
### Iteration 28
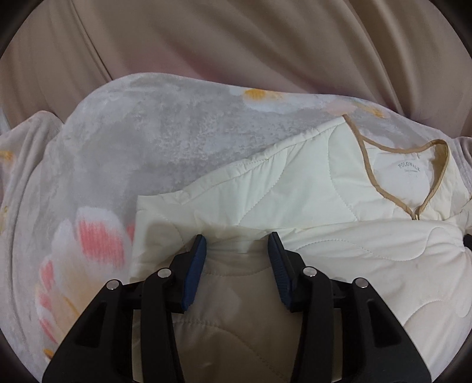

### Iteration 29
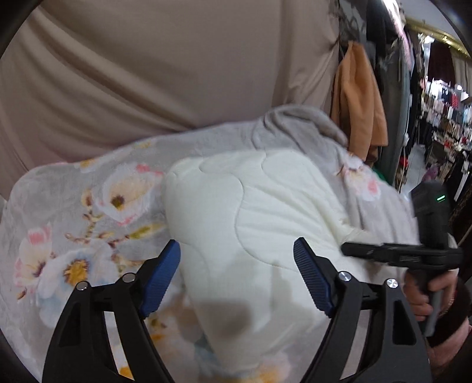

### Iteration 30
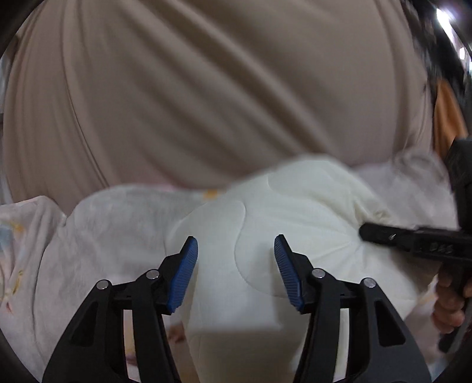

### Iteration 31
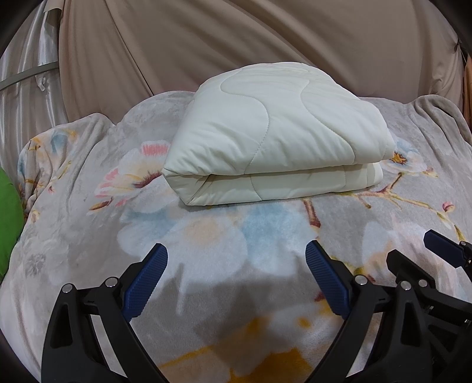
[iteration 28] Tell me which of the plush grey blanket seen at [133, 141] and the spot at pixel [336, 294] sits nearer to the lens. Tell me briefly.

The spot at pixel [336, 294] is closer.

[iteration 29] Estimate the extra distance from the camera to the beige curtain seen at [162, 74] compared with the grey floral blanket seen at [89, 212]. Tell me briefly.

0.079 meters.

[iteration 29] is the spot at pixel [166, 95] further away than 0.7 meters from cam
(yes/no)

No.

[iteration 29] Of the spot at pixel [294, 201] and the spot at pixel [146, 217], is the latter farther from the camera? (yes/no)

Yes.

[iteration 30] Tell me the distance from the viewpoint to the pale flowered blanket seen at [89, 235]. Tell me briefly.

Estimated at 0.275 meters.

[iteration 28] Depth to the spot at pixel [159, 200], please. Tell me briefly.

Estimated at 0.124 meters.

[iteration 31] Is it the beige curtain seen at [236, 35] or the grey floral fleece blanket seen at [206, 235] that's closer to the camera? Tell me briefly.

Closer: the grey floral fleece blanket

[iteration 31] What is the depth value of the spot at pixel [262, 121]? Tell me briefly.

0.147 meters.

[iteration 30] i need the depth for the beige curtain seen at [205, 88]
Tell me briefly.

About 0.309 meters from the camera.

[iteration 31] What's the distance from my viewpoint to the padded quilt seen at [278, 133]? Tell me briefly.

It's 0.145 meters away.

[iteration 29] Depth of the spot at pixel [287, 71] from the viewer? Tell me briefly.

The camera is 0.541 meters from the spot at pixel [287, 71].

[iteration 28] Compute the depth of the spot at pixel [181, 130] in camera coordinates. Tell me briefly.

Approximately 0.202 meters.

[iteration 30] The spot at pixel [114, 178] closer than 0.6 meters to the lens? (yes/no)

Yes.

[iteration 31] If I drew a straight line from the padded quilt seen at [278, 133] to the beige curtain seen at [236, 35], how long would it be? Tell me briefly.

~0.407 meters

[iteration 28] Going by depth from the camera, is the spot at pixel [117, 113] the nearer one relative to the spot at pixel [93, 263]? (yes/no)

No.

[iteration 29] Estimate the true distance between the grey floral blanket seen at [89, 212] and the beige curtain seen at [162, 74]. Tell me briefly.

About 0.397 meters, straight-line.

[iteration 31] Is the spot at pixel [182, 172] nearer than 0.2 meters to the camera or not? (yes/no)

Yes.

